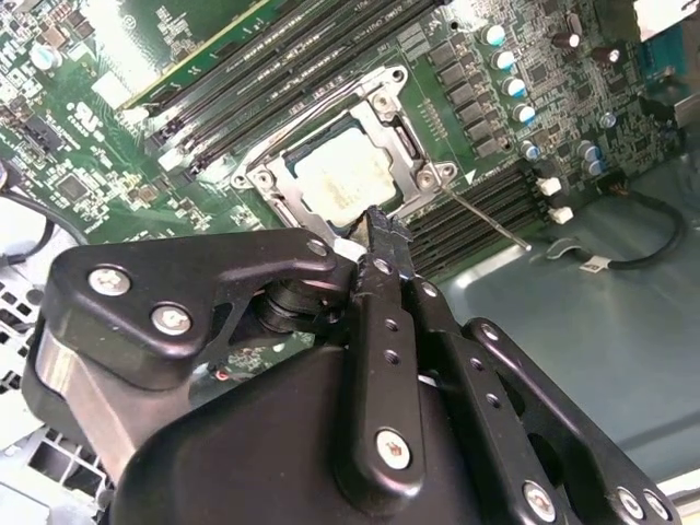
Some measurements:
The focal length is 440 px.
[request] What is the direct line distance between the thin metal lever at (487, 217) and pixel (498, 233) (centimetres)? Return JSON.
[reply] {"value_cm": 1.6}
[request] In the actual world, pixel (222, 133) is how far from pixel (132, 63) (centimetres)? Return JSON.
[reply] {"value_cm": 4.8}
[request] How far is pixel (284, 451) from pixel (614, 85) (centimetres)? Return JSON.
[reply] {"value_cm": 23.4}
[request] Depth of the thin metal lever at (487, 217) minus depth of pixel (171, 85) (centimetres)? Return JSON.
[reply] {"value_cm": 6.2}
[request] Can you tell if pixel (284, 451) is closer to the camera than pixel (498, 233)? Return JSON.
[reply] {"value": true}
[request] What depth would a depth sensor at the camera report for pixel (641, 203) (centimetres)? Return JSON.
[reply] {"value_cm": 21.9}
